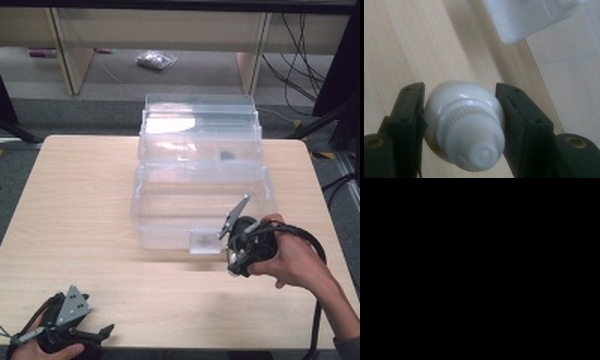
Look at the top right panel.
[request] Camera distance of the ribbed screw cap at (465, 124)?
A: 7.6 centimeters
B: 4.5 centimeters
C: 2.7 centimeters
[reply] A
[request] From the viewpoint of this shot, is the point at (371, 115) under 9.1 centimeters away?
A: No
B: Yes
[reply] A
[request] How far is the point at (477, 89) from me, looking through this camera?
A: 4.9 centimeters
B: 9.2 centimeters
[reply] B
